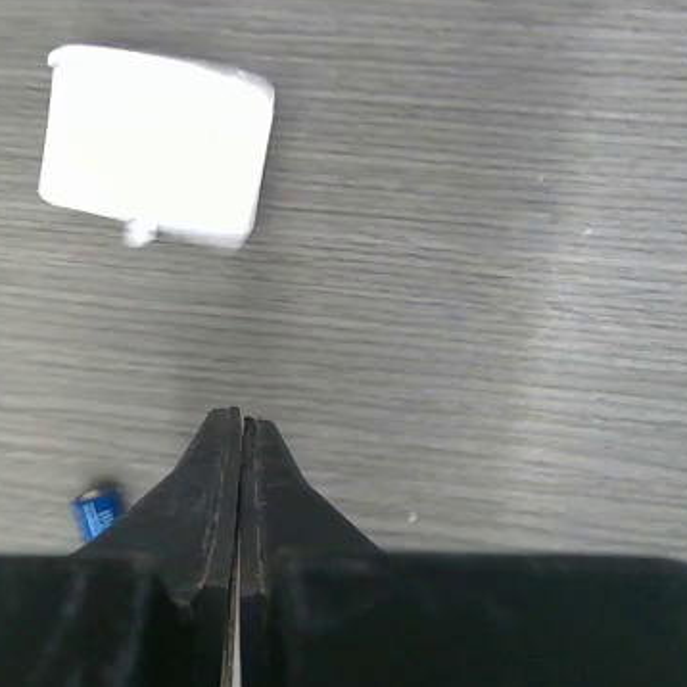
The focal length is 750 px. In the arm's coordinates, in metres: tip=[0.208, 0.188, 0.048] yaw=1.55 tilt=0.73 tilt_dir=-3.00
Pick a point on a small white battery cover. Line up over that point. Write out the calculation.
Small white battery cover: pixel (156, 146)
Spot straight below the gripper: (261, 398)
Offset right in the image ≈ -0.023 m
Offset up in the image ≈ 0.059 m
Image right, in the arm's axes = (cos(yaw), sin(yaw)) = (cos(1.55), sin(1.55)) = (0.021, 1.000)
Image up, in the arm's axes = (-sin(yaw), cos(yaw)) = (-1.000, 0.021)
Move = offset right × image right + offset up × image up = -0.023 × (0.021, 1.000) + 0.059 × (-1.000, 0.021) = (-0.059, -0.022) m
New position = tip + move = (0.208, 0.188) + (-0.059, -0.022) = (0.149, 0.166) m
Distance to move = √((-0.059)² + (-0.022)²) = 0.063 m
Already lined up (within 0.02 m)? 0.063 ≥ 0.02, so no
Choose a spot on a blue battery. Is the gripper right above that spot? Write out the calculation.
Blue battery: pixel (94, 511)
Spot straight below the gripper: (261, 398)
Offset right in the image ≈ -0.039 m
Offset up in the image ≈ -0.028 m
Image right, in the arm's axes = (cos(yaw), sin(yaw)) = (cos(1.55), sin(1.55)) = (0.021, 1.000)
Image up, in the arm's axes = (-sin(yaw), cos(yaw)) = (-1.000, 0.021)
Move = offset right × image right + offset up × image up = -0.039 × (0.021, 1.000) + (-0.028) × (-1.000, 0.021) = (0.027, -0.040) m
New position = tip + move = (0.208, 0.188) + (0.027, -0.040) = (0.235, 0.148) m
Distance to move = √(0.027² + (-0.040)²) = 0.048 m
Lined up (within 0.02 m)? 0.048 ≥ 0.02, so no
